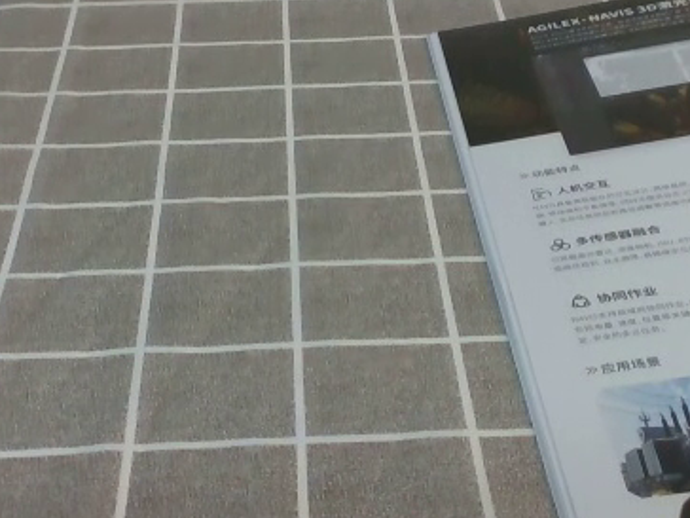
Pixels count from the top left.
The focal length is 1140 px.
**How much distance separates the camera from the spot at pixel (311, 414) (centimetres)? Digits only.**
32.8

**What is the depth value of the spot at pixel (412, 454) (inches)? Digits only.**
12.4

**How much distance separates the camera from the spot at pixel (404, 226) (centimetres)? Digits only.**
39.6

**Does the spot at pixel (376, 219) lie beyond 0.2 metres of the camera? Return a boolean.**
True

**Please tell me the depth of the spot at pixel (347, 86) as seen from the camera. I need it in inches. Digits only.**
18.5

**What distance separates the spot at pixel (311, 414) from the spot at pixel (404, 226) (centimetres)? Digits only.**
9.3

